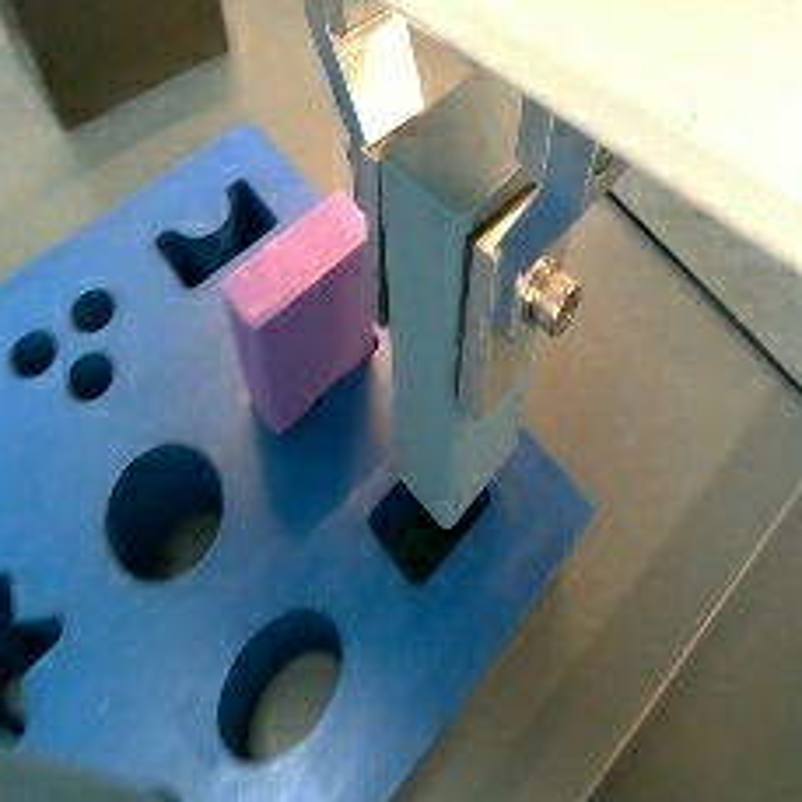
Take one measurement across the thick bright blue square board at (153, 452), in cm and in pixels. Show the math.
Real size ≈ 22.8 cm
Edges: (5, 284), (423, 756)
Apparent size = √((423 - 5)² + (756 - 284)²) = 630 px
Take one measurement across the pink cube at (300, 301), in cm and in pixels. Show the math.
Real size ≈ 5.5 cm
Edges: (259, 250), (354, 366)
Apparent size = √((354 - 259)² + (366 - 250)²) = 150 px
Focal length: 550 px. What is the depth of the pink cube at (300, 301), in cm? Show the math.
Distance from the camera = focal length · real size / apparent size = 550 · 5.5 / 150 = 20.2 cm
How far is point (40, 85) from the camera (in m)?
0.34
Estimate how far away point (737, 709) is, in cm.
19.9
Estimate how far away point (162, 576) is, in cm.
23.8
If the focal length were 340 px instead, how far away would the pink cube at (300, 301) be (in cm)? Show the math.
Distance from the camera = focal length · real size / apparent size = 340 · 5.5 / 150 = 12.5 cm
